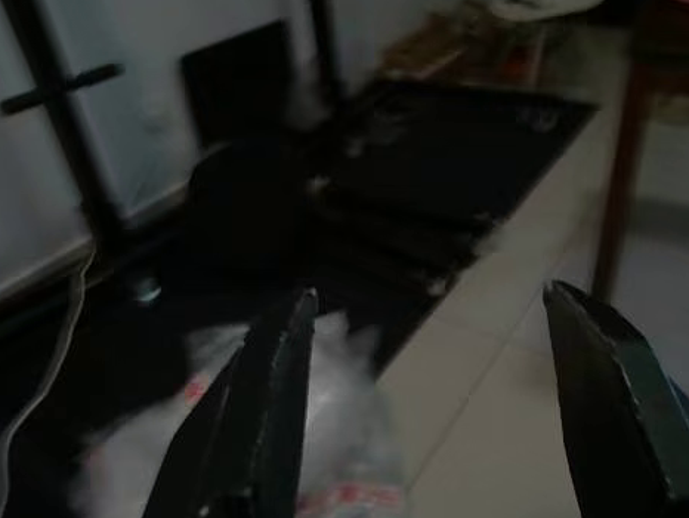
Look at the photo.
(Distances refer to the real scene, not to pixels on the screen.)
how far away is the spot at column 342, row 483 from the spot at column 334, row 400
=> 147 mm
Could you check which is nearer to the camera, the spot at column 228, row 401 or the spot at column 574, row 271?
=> the spot at column 228, row 401
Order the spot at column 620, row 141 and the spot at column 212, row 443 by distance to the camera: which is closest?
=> the spot at column 212, row 443
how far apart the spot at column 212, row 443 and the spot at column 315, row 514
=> 934 mm
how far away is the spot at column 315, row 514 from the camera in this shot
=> 934 mm
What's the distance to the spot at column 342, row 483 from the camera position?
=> 977 mm
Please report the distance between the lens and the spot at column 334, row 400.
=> 935 mm
